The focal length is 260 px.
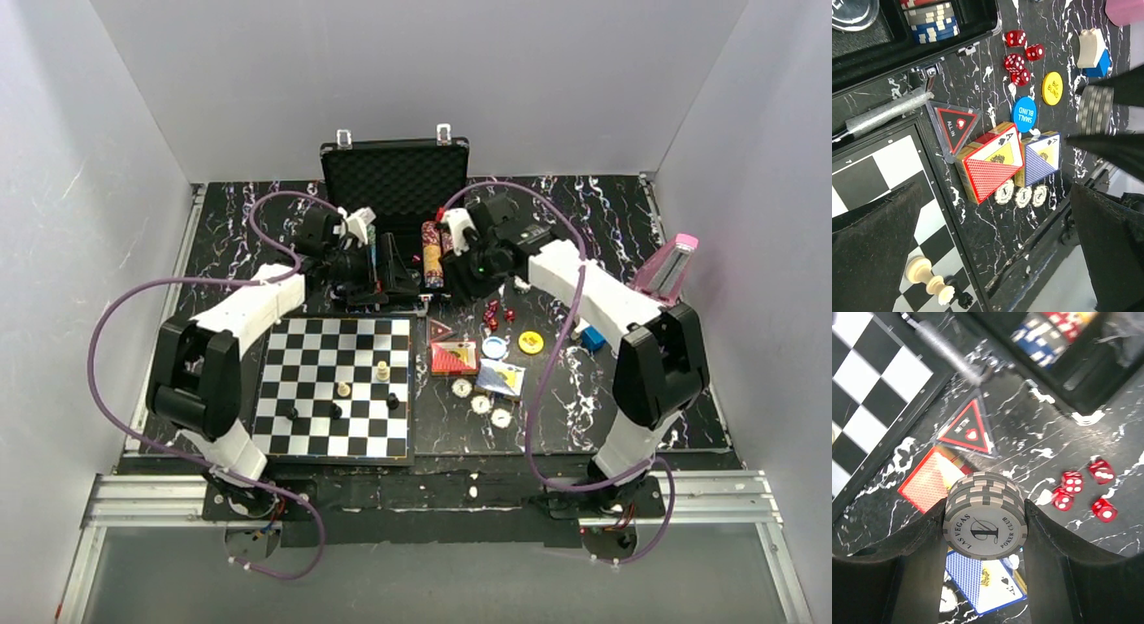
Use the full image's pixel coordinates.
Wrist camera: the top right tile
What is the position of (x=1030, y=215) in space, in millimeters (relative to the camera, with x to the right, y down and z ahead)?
(71, 100, 427)

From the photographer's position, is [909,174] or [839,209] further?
[909,174]

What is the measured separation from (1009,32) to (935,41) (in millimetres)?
136

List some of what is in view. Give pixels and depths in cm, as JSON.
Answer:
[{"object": "blue deck", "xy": [1043, 158], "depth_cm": 38.3}, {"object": "round button", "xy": [844, 13], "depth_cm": 18.5}, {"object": "red card deck", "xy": [987, 162], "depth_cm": 30.2}, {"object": "briefcase handle", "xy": [883, 113], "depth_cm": 21.7}, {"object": "small blue-and-white block", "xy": [1092, 52], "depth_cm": 41.7}]

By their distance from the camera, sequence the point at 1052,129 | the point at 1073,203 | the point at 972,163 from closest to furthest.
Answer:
the point at 1073,203 → the point at 972,163 → the point at 1052,129

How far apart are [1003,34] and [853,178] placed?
0.232 meters

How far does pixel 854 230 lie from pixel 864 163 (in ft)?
0.445

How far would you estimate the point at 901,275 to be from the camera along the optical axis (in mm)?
121

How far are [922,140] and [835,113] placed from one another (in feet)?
0.232

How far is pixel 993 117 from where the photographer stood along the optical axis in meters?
0.324

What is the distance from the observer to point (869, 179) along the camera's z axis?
211mm

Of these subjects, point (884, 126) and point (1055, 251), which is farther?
point (1055, 251)

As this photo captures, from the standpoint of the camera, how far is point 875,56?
187 mm

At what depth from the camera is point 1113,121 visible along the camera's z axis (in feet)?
1.973

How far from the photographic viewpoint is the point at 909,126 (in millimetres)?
224

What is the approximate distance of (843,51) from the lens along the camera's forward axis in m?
0.192

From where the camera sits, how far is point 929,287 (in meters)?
0.231

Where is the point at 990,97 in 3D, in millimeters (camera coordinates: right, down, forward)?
(3, -71, 313)
